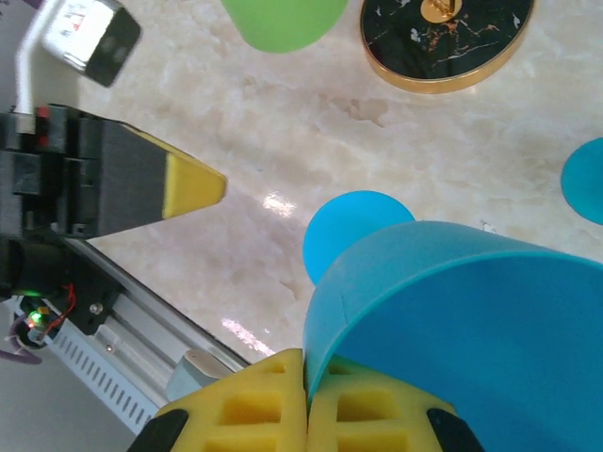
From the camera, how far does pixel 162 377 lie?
0.392 metres

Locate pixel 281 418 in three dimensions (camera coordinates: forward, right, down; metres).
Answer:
(0.062, -0.003, 0.031)

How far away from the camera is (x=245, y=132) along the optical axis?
1.355 ft

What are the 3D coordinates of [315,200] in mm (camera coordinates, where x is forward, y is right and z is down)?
(371, 13, -30)

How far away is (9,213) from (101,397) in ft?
1.075

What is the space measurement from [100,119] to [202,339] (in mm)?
254

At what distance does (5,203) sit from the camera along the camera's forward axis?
0.169 m

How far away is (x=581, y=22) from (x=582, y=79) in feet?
0.176

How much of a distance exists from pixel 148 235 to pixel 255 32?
0.932ft

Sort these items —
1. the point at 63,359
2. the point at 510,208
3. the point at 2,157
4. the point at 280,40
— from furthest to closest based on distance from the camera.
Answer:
the point at 63,359
the point at 510,208
the point at 280,40
the point at 2,157

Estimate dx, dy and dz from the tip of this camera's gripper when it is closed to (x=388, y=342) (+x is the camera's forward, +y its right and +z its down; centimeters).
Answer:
(3.9, 3.1, 0.5)

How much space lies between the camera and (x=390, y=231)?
0.359 feet

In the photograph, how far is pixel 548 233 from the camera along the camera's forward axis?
0.979ft

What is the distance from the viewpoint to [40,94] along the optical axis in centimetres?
19.0

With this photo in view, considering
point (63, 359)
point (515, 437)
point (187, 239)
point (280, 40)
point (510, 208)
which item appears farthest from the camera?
point (63, 359)

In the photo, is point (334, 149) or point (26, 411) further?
point (26, 411)

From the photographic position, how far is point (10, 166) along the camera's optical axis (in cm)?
16.7

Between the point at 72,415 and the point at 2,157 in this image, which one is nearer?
the point at 2,157

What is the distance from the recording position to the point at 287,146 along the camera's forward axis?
0.392 m

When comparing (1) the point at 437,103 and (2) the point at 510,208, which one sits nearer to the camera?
(2) the point at 510,208

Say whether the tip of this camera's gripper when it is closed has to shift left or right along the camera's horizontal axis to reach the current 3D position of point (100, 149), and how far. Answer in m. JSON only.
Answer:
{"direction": "left", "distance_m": 0.102}

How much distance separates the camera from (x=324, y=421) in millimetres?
60

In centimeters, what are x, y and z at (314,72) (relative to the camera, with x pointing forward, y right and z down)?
(39.7, 1.3, -16.9)

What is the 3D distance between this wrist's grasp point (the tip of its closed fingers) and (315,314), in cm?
1.4

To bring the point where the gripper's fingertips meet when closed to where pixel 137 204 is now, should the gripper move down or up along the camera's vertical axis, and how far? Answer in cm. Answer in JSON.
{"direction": "up", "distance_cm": 4.8}

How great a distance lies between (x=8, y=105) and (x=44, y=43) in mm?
581

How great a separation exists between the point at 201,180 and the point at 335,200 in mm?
80
